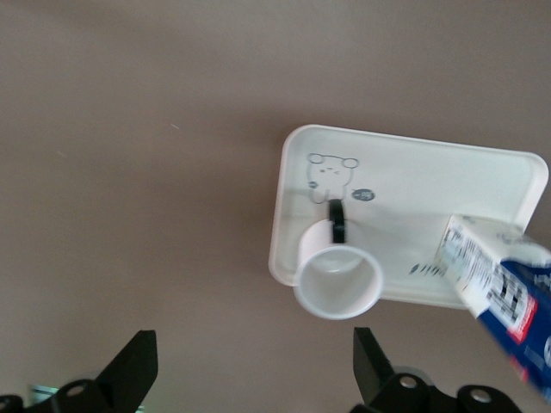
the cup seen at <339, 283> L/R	right
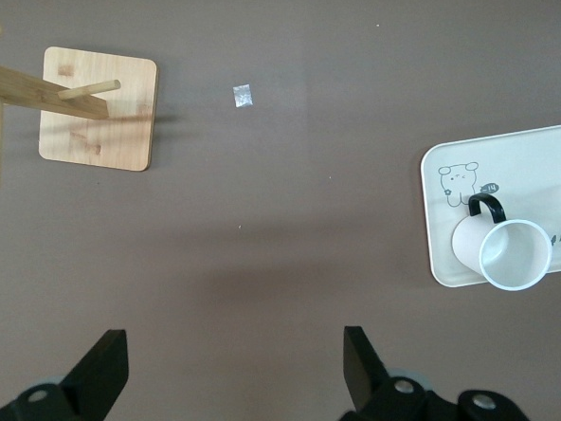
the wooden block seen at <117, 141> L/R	left
